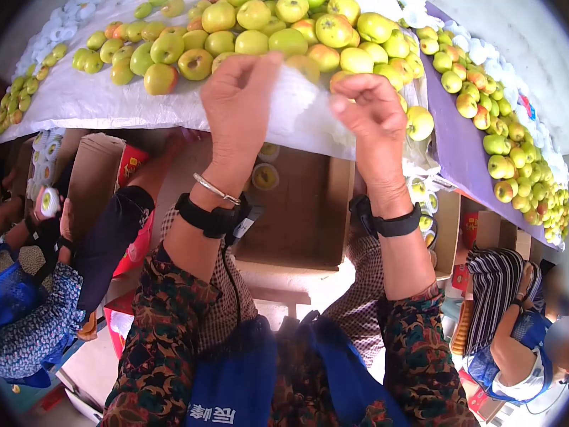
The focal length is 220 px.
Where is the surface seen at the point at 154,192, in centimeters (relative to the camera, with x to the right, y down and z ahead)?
(-36.2, -6.0, 52.7)

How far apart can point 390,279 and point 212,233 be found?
0.818 feet

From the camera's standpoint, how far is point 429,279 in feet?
0.797

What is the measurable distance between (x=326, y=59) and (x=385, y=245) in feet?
1.065

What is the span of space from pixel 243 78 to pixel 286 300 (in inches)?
28.20

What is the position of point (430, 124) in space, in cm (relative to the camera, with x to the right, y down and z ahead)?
(28.6, -17.8, 33.4)

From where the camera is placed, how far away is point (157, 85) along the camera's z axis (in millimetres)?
285

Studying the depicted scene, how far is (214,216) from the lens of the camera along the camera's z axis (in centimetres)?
22.3

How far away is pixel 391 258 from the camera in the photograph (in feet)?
0.875

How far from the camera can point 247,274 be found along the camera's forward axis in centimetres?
74.5

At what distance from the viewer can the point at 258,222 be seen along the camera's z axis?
0.752m

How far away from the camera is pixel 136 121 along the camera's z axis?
322 mm

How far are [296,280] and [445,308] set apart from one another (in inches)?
29.18

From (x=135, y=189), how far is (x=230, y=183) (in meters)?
0.469

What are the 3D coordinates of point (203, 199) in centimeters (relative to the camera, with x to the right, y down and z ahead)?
(-8.2, -1.4, 21.0)

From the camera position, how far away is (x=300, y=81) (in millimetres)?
198

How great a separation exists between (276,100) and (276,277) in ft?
2.129

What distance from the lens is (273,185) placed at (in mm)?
700
